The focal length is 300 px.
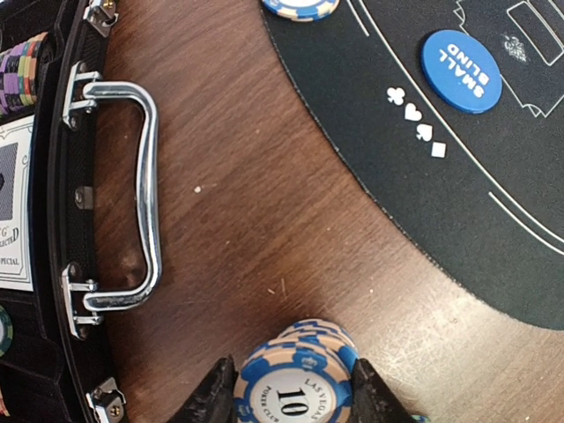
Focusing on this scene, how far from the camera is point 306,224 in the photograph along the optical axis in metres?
0.128

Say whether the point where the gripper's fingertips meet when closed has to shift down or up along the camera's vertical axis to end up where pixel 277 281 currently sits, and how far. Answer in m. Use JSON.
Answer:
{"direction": "up", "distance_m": 0.026}

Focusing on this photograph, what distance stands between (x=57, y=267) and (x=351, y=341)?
0.129 metres

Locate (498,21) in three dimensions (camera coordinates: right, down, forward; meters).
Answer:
(0.129, -0.123, 0.124)

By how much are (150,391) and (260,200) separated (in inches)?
4.67

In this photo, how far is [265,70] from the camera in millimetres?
129

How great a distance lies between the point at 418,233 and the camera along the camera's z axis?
12.6 cm

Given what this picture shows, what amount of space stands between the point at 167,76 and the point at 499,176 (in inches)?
6.93

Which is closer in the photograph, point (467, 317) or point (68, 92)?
point (68, 92)

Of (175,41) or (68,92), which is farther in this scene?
(175,41)

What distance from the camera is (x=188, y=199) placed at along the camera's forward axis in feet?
0.425

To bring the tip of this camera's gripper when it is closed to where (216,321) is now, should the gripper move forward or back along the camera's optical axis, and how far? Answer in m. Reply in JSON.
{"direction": "forward", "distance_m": 0.036}

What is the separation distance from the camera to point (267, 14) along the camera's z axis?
12.7cm

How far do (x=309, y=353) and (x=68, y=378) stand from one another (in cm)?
11.1

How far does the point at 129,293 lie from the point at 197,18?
0.144 meters

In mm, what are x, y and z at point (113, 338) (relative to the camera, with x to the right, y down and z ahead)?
(-94, 63, 130)

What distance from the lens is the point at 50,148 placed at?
0.318ft

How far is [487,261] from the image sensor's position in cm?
12.5

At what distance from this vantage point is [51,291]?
0.316 ft

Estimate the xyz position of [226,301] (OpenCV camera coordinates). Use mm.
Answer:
(-29, 37, 129)

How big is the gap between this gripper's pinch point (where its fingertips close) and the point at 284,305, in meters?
0.039

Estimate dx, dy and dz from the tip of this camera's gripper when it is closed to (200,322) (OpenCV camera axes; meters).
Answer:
(-0.043, -0.005, 0.036)

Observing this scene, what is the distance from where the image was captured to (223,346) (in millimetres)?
129

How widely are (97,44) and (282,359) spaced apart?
0.569 feet

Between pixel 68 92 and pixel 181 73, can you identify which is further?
pixel 181 73
